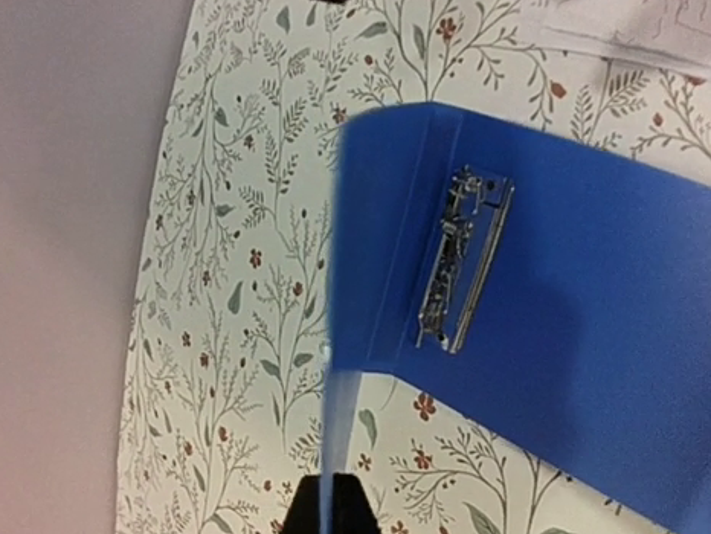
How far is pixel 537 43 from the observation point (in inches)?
10.69

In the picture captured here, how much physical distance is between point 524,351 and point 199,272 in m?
0.343

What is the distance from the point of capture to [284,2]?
1.422ft

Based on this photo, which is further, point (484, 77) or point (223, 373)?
point (223, 373)

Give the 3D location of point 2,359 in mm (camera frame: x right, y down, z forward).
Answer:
(-410, 116, 506)

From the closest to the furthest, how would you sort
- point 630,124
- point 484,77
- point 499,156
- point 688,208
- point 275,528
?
1. point 688,208
2. point 630,124
3. point 499,156
4. point 484,77
5. point 275,528

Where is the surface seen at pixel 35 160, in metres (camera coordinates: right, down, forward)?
(-0.350, -0.112, 0.487)

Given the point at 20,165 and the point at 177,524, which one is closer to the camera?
the point at 20,165

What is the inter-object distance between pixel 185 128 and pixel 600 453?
50.3 centimetres

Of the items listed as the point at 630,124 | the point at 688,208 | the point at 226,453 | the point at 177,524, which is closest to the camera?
the point at 688,208

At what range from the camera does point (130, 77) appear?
539mm

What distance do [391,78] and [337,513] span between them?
0.318 meters

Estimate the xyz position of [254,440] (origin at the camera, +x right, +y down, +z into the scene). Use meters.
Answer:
(-0.087, 0.152, 0.432)

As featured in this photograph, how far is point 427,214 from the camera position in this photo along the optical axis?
0.944ft

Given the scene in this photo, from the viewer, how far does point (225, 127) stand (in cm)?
48.3

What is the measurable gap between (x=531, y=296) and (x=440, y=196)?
3.04 inches

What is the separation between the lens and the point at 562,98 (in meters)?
0.263

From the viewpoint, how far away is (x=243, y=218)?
0.454 metres

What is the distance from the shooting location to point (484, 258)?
27.6 cm

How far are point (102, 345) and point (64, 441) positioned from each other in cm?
14.7

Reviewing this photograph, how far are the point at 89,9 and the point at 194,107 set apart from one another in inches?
6.80

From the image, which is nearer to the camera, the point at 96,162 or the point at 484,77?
the point at 484,77

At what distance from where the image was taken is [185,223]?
0.526 metres
